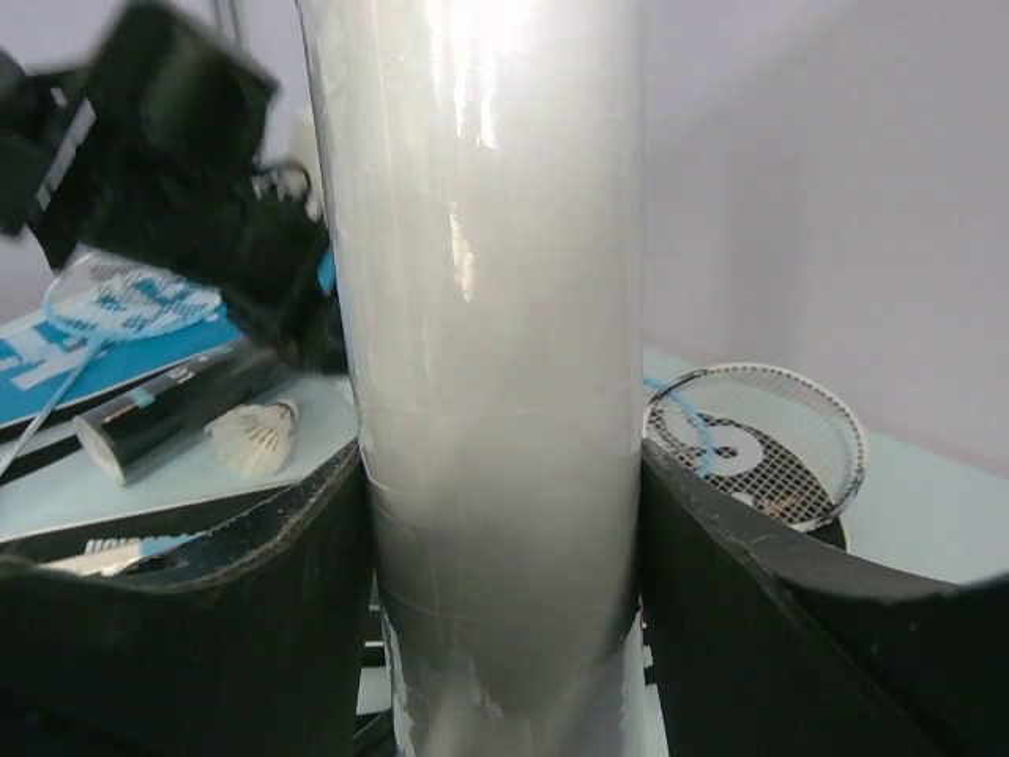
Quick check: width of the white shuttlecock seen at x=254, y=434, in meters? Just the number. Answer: 0.065
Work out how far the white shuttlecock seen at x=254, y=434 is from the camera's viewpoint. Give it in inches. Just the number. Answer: 21.2
